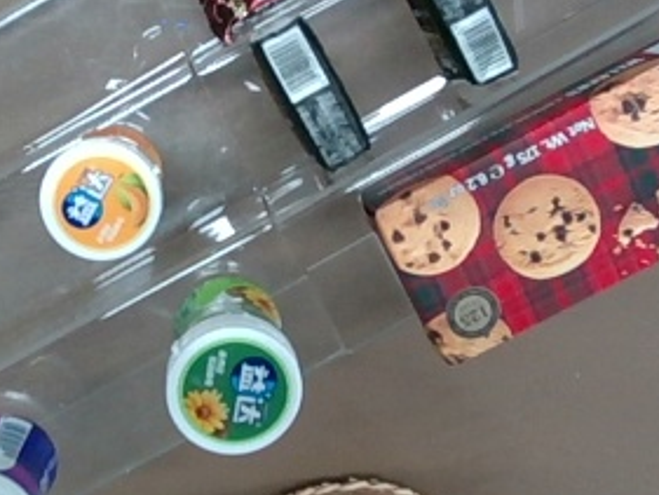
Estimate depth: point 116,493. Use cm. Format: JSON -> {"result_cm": 61.5}
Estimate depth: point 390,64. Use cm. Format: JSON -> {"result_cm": 57.7}
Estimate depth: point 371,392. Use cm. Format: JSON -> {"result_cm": 62.2}
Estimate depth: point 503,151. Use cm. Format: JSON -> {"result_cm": 42.0}
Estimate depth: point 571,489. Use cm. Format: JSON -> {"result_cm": 65.4}
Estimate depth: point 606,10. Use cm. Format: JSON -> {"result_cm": 57.6}
